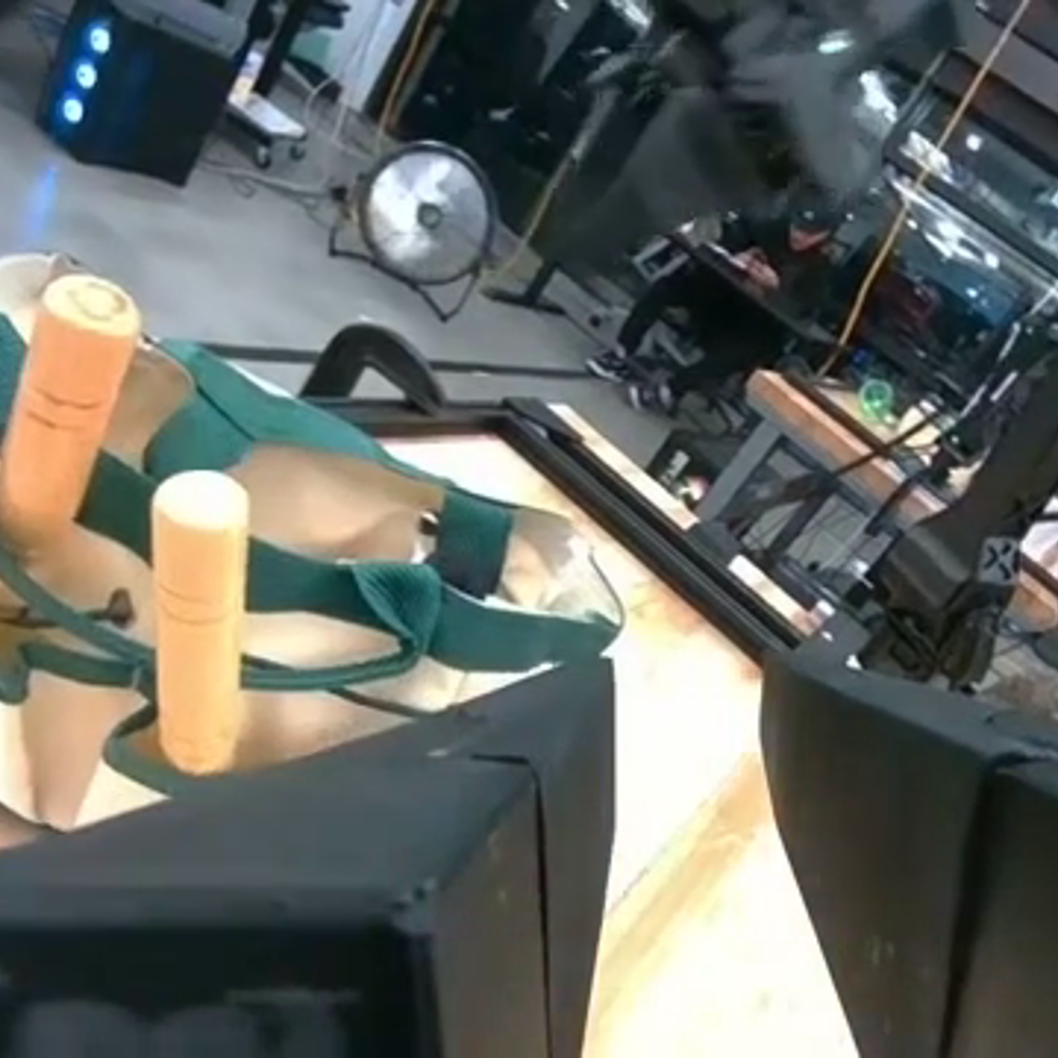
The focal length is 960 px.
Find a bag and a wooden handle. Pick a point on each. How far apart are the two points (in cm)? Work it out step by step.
Bag: at (427, 589), depth ≈ 26.4 cm
Wooden handle: at (198, 498), depth ≈ 17.5 cm
Offset across the image ≈ 3.4 cm
Depth offset = 26.4 - 17.5 = 8.9 cm
Distance = sqrt(offset across the image^2 + depth offset^2) = sqrt(3.4^2 + 8.9^2) = 9.5 cm
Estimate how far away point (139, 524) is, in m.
0.229
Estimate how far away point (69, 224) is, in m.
2.569
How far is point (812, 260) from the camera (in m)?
4.602
